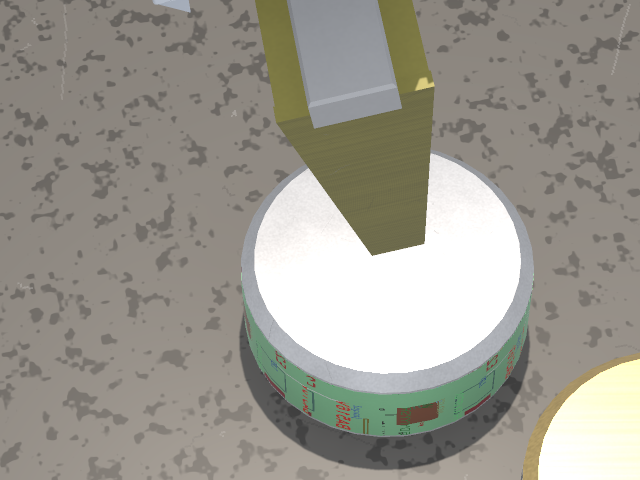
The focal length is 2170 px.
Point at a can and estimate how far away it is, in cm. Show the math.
Pixel: (388, 309)
Endpoints: (244, 312), (532, 280)
Span in the image = sqrt((532 - 244)^2 + (312 - 280)^2) = 290 px
Actual span ≈ 8.3 cm
Distance = focal length * actual span / span in the image = 2170 * 8.3 / 290 = 62.1 cm
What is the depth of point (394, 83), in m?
0.296
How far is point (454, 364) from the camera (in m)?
0.609
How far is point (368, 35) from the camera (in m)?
0.301
